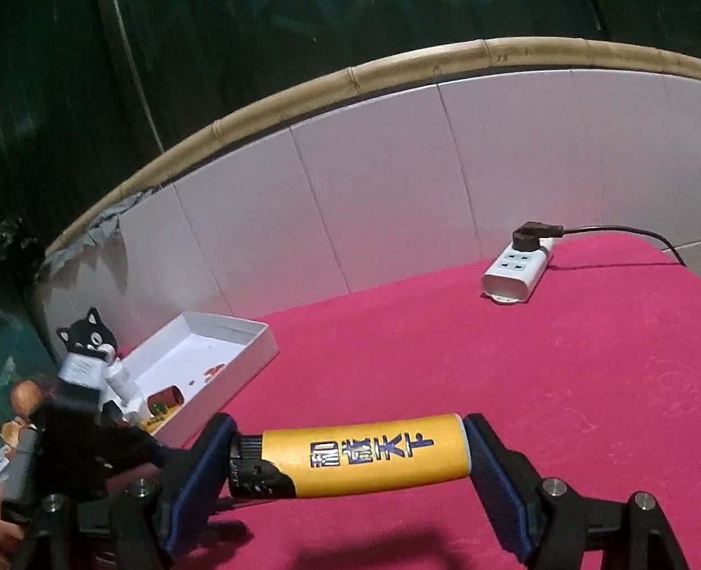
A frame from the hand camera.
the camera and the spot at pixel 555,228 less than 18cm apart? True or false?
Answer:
False.
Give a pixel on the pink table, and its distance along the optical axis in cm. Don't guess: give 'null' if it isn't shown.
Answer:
576,393, 20.5cm
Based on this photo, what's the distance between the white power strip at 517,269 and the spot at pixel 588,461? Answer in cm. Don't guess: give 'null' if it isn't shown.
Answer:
22.3cm.
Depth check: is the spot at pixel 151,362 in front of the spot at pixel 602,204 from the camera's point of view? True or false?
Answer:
False.
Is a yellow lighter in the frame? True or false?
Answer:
True.
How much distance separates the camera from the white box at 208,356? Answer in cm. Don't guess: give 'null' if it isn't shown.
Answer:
45.7cm.
